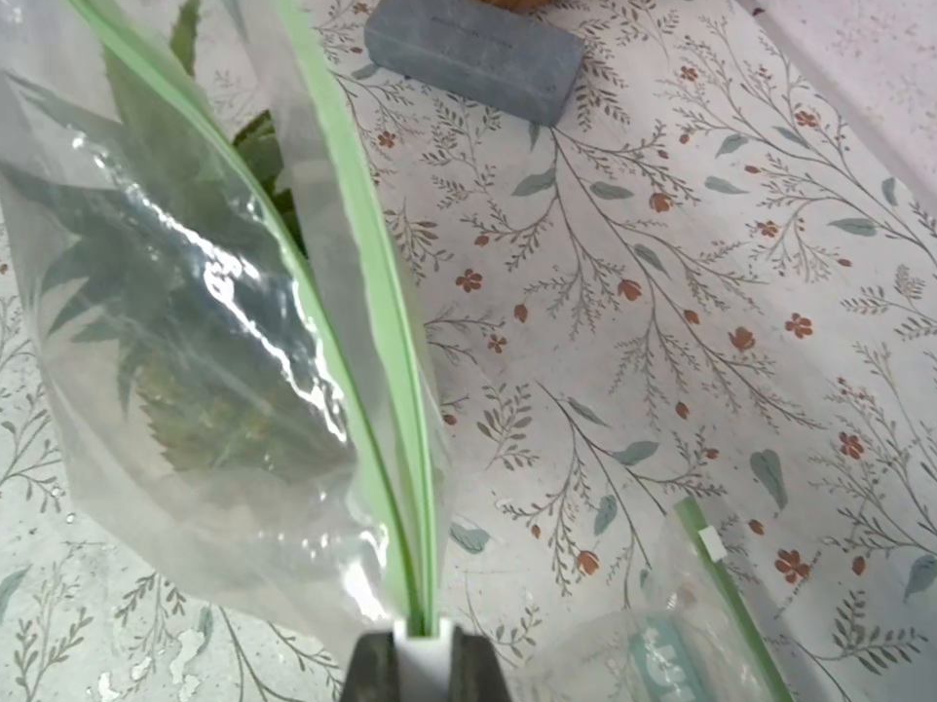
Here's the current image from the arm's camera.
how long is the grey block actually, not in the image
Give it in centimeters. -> 16 cm
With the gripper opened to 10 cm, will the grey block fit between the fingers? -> Yes
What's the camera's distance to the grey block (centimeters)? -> 49 cm
